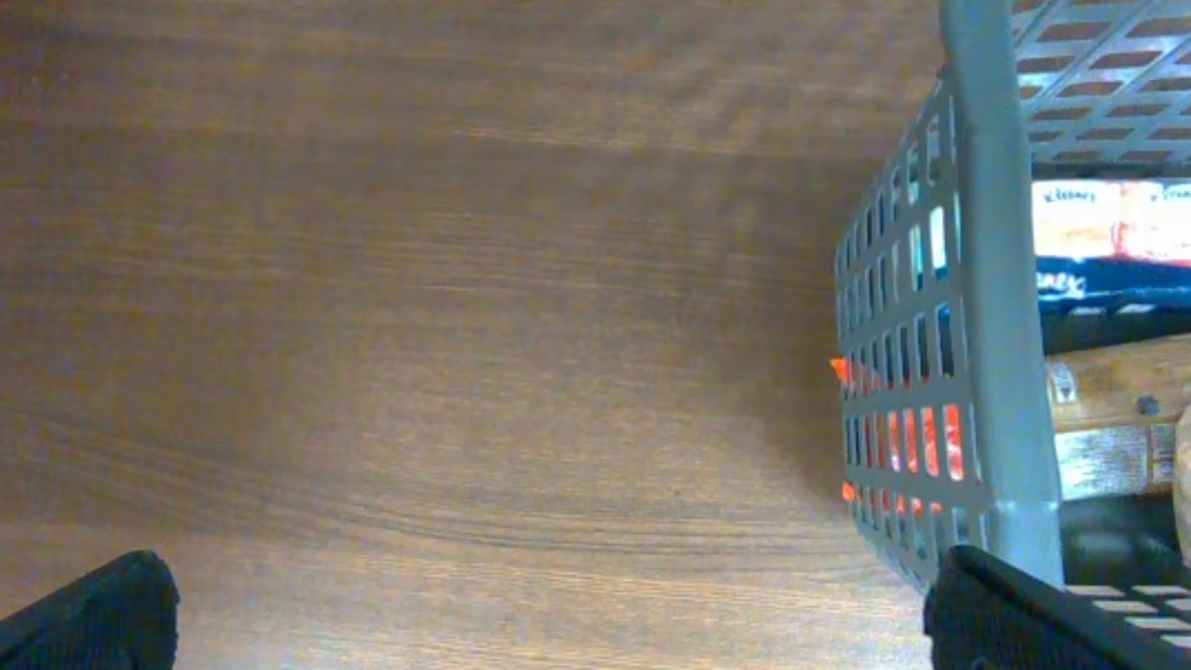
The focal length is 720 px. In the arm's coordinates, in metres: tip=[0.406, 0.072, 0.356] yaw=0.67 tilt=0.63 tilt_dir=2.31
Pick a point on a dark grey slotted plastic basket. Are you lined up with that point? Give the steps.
Dark grey slotted plastic basket: at (988, 269)
Going straight down, the gripper lands at: (605, 486)
Gap right in the picture ≈ 0.105 m
Gap up in the picture ≈ 0.068 m
Picture right, in the arm's axes = (cos(yaw), sin(yaw)) = (cos(0.67), sin(0.67)) = (0.784, 0.621)
Picture up, in the arm's axes = (-sin(yaw), cos(yaw)) = (-0.621, 0.784)
Move = gap right × picture right + gap up × picture up = 0.105 × (0.784, 0.621) + 0.068 × (-0.621, 0.784) = (0.040, 0.119) m
Goal = tip + move = (0.406, 0.072) + (0.040, 0.119) = (0.446, 0.191) m
Distance to move = √(0.040² + 0.119²) = 0.126 m
Lined up (within 0.02 m)? 0.126 ≥ 0.02, so no
